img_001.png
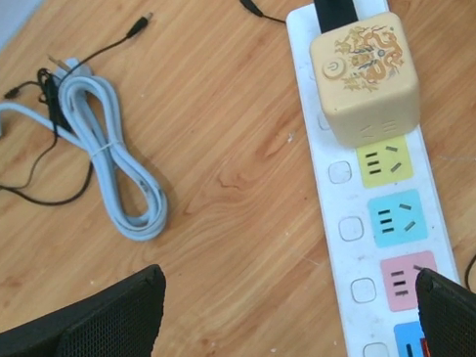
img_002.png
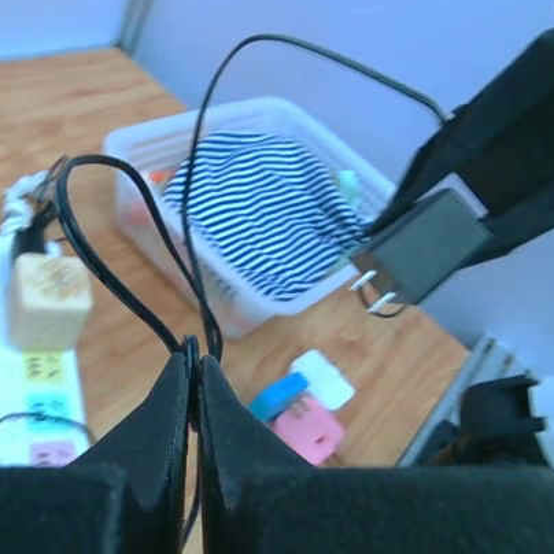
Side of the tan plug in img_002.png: left.
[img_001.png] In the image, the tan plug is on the right.
